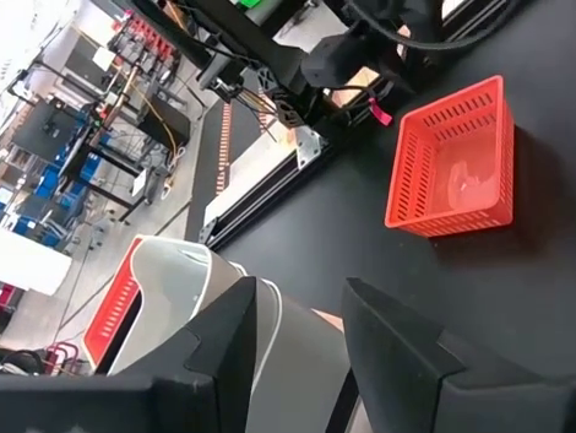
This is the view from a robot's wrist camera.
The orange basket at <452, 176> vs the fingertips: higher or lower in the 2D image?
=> higher
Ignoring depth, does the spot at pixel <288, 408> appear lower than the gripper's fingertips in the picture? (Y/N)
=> Y
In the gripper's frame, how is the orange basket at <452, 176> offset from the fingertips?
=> right by 19.7 centimeters, down by 4.3 centimeters, forward by 33.4 centimeters
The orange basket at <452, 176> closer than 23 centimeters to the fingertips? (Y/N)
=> N
